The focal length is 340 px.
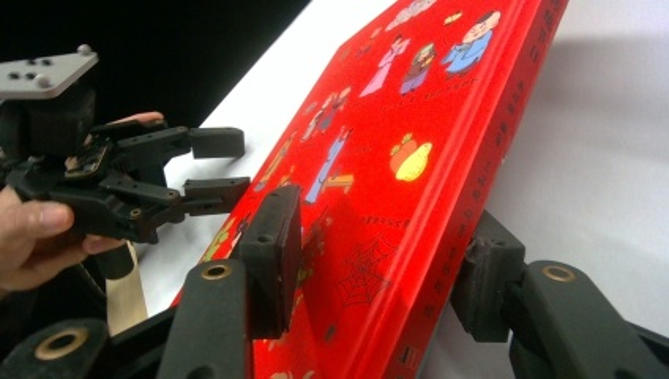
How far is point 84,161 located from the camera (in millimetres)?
210

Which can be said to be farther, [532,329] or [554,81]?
[554,81]

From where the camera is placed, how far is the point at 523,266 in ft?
0.225

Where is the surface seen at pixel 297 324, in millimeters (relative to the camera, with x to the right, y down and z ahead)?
(-9, 33, 85)

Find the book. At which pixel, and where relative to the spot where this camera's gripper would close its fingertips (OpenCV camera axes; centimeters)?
(379, 196), offset (0.3, -0.5, -2.4)

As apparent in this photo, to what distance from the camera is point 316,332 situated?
77 mm

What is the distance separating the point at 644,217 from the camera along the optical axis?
10.0 cm

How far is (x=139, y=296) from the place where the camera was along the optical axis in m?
0.294

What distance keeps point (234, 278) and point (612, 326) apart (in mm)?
63

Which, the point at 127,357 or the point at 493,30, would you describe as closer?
the point at 127,357

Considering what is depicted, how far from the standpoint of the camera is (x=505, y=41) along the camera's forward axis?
0.083 metres

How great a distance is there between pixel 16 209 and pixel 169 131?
0.338ft

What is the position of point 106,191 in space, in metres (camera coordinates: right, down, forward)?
(-0.134, 0.001, 0.201)

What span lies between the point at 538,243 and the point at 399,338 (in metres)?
0.077

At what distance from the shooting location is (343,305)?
0.075 m

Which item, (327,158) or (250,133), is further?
(250,133)

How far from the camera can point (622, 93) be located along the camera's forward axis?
0.411 ft

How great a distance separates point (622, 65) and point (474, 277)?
0.122 metres
